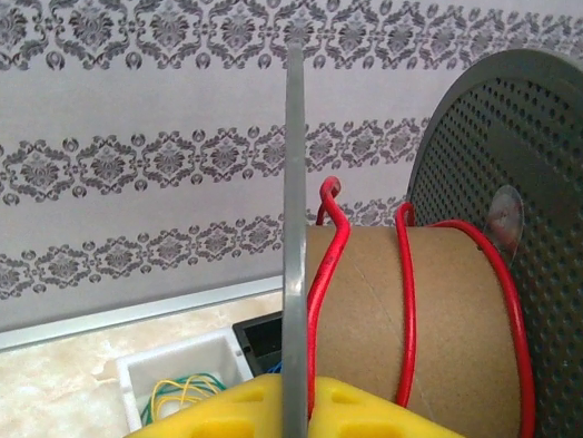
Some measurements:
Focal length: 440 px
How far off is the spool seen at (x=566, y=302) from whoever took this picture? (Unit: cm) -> 9.3 centimetres.
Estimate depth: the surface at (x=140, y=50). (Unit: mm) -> 371 millimetres.
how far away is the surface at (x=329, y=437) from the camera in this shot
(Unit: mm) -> 66 millimetres.
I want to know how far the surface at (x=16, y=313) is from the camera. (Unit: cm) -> 50.8 centimetres.
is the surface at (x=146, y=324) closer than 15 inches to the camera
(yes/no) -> No.
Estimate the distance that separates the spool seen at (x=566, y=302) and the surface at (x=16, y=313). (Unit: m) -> 0.574 metres.
